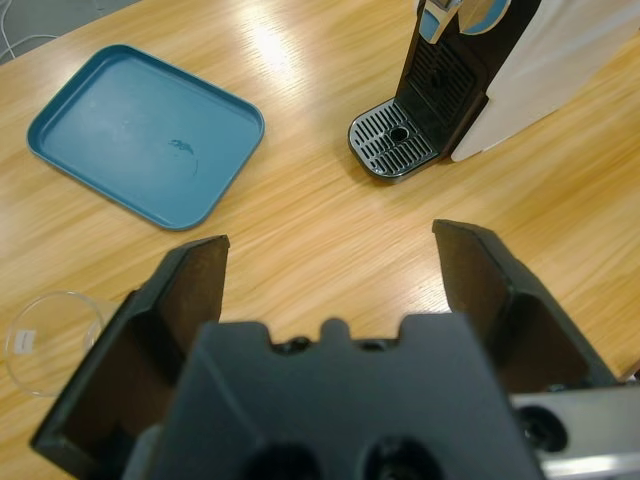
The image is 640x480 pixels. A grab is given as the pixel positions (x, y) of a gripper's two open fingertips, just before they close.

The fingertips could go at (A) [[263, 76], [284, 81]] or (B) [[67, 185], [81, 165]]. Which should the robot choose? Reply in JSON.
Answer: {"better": "B", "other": "misses"}

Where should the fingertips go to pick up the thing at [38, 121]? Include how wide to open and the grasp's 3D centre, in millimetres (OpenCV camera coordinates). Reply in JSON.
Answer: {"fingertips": [[183, 87], [196, 70]], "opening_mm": 27, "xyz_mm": [-163, -215, 353]}

